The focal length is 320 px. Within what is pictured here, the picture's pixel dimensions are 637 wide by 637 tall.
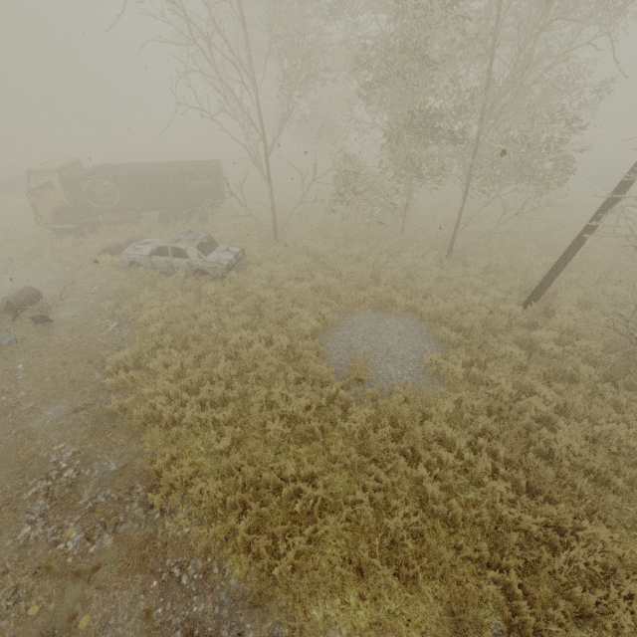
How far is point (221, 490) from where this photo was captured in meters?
5.63

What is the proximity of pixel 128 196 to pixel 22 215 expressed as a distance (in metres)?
6.62

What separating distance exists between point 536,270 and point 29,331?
16.6m

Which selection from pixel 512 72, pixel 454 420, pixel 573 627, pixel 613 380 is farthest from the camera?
pixel 512 72

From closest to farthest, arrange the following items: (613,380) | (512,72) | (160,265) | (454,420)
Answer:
(454,420) → (613,380) → (512,72) → (160,265)

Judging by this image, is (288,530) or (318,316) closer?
(288,530)

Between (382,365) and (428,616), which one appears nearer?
(428,616)

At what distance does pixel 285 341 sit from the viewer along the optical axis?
822cm

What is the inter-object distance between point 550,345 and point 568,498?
3.93 metres

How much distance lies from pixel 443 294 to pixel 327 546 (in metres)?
7.97

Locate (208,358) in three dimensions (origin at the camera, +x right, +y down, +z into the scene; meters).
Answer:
(-2.63, 0.97, 7.63)

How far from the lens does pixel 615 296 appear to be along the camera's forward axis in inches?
402

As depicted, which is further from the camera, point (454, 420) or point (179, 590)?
point (454, 420)

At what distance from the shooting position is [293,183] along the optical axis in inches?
831

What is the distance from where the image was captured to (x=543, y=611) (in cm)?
396

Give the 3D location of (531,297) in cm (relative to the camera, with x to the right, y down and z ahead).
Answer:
(639, -64, 954)

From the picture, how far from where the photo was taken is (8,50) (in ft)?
93.3

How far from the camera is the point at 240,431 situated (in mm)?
6336

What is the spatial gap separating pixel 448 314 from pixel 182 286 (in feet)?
27.6

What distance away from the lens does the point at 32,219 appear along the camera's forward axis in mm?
15219

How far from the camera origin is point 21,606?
4387mm

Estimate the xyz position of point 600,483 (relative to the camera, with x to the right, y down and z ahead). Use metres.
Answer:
(5.07, 2.96, 5.72)
